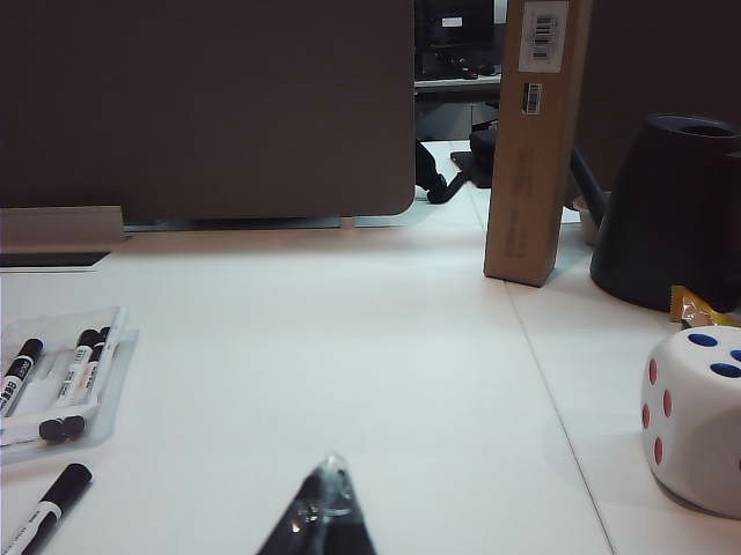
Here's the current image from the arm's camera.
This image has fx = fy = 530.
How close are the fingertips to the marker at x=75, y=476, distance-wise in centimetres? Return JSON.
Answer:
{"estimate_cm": 30.8}
